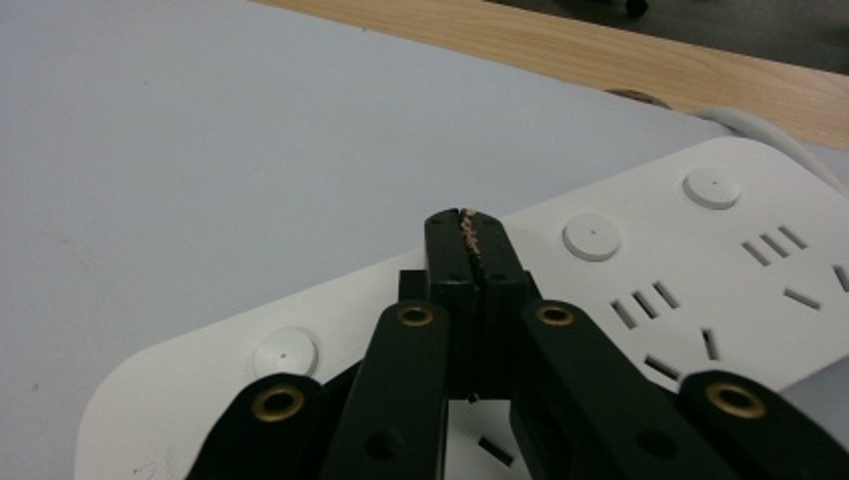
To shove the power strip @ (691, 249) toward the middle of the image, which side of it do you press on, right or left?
right
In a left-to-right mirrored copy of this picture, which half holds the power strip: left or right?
left
